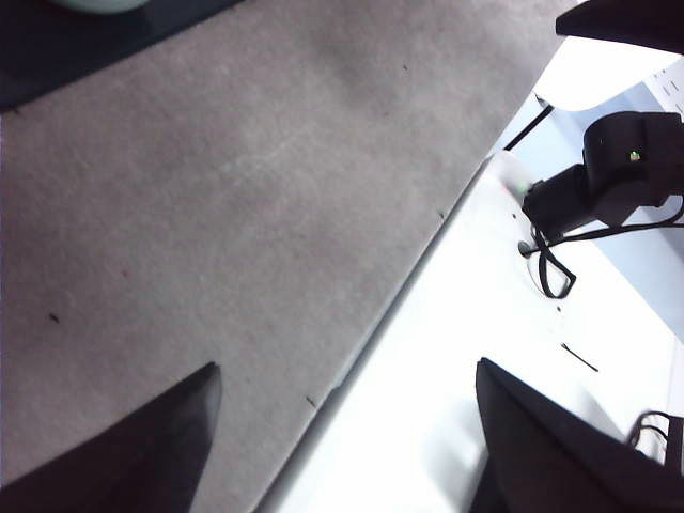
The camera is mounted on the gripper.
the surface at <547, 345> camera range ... 0.474 meters.
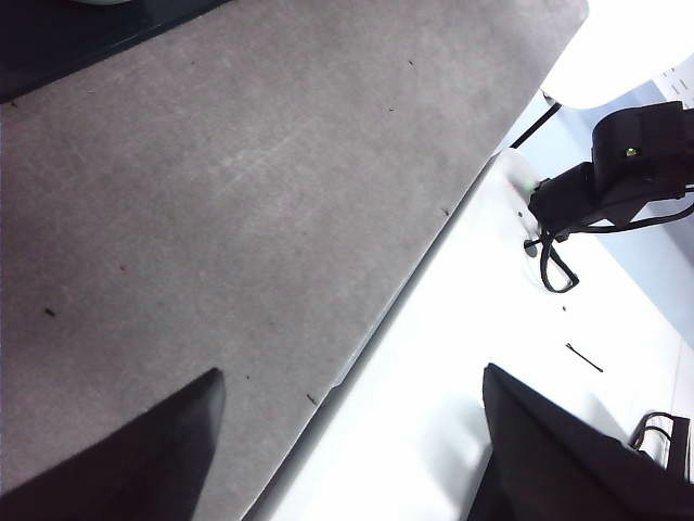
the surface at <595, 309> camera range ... 0.534 meters.
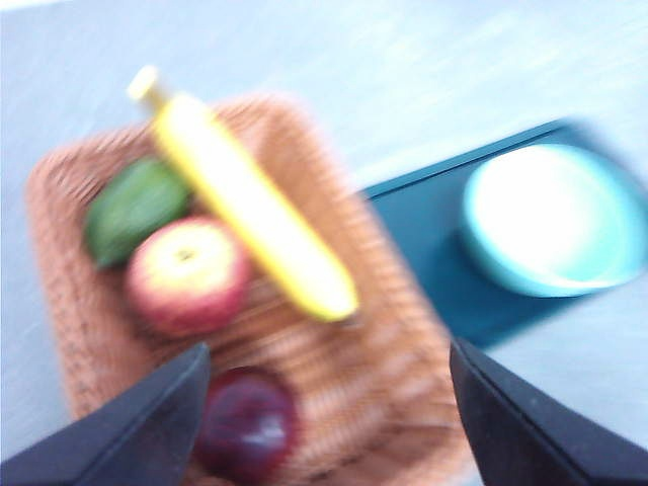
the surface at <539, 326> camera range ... 0.357 meters.
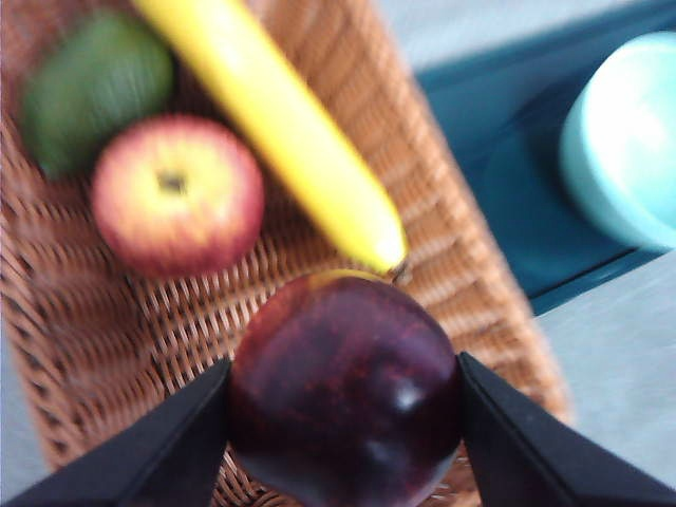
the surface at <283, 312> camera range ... 0.106 meters.
